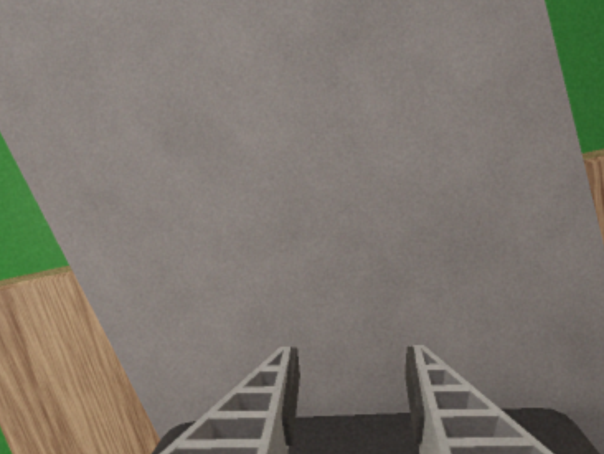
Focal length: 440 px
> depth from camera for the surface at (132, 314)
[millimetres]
Maybe 236 millimetres.
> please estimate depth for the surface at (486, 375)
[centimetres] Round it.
Estimated at 22 centimetres.
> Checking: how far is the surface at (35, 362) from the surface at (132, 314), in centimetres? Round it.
Approximately 6 centimetres.
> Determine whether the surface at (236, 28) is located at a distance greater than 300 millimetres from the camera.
No.
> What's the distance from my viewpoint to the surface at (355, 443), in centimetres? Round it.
I'd estimate 21 centimetres.
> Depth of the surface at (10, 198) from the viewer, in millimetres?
Somewhere near 1052 millimetres.
